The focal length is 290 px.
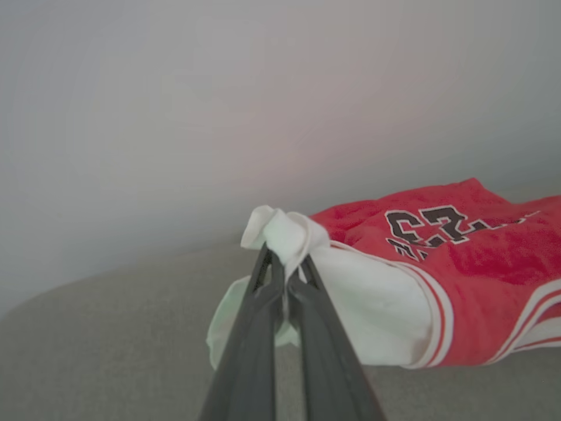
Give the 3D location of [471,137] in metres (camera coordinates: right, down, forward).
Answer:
(0.280, -0.107, 0.405)

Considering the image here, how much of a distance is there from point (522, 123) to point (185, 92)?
46.8cm

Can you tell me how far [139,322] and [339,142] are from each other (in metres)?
0.306

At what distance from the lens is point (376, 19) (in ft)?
0.839

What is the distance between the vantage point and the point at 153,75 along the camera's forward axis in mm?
262

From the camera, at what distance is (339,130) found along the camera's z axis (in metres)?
0.354

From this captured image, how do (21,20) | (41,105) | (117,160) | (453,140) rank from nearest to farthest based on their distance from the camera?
(21,20) < (41,105) < (117,160) < (453,140)

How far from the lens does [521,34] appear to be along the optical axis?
0.291 m

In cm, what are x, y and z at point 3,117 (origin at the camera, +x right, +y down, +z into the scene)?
(-27.2, -9.2, 27.0)

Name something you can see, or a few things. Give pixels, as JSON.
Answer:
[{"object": "garment", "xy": [526, 263]}]

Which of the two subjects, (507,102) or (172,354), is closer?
(172,354)

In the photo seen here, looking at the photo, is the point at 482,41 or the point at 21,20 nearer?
the point at 21,20

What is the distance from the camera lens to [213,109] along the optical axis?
300 millimetres

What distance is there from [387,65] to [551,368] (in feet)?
1.018

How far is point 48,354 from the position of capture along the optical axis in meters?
0.277

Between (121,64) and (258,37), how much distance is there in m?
0.124

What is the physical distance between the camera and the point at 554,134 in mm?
430

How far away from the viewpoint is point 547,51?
31.1 cm
